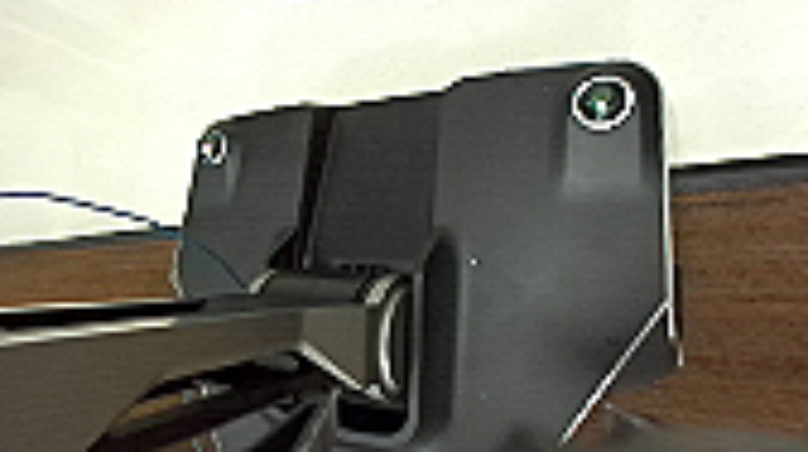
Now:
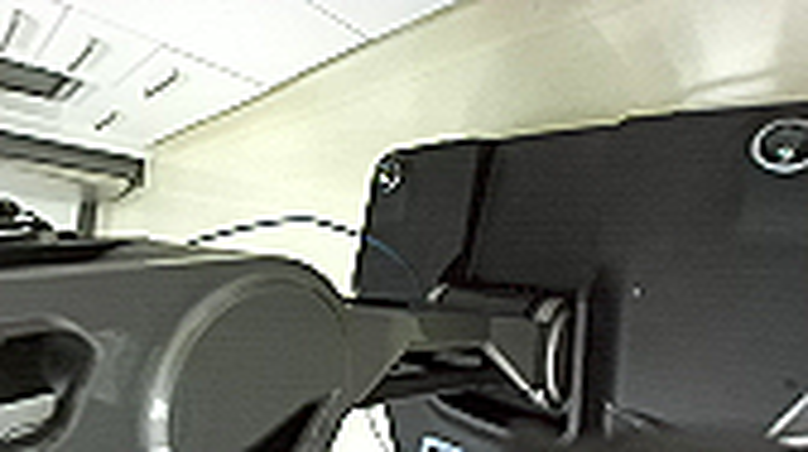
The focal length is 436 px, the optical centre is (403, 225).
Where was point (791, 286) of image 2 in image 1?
[610, 244]
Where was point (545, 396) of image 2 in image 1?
[382, 391]
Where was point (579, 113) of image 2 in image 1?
[425, 84]
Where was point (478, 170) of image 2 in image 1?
[313, 139]
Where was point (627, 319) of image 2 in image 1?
[464, 293]
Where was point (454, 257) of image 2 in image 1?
[286, 238]
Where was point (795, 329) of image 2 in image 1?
[615, 287]
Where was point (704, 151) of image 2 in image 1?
[531, 110]
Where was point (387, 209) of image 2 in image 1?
[211, 188]
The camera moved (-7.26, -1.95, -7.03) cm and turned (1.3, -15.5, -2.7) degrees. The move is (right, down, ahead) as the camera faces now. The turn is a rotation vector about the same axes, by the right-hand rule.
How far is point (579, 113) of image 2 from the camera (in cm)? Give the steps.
Match in image 1: (425, 84)
Lens distortion: small
With the camera's turn undone = (425, 84) rotated by (-1.3, 15.5, 2.7) degrees = (554, 92)
Shift in x = 554 - 579 = -25 px
Pixels from centre = 554 - 403 = 151 px
Depth = (focal length * move right - pixels from centre * move ahead) / shift = (436 * (-7.26) - 151 * (-7.03)) / (-25) = (-3165.36 - (-1061.53)) / (-25) = -2103.83 / (-25) = 84.2 cm
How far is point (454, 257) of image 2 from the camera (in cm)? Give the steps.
Match in image 1: (286, 238)
Lens distortion: small
With the camera's turn undone = (286, 238) rotated by (-1.3, 15.5, 2.7) degrees = (406, 245)
Shift in x = 406 - 454 = -48 px
Pixels from centre = 406 - 403 = 3 px
Depth = (focal length * move right - pixels from centre * move ahead) / shift = (436 * (-7.26) - 3 * (-7.03)) / (-48) = (-3165.36 - (-21.09)) / (-48) = -3144.27 / (-48) = 65.5 cm
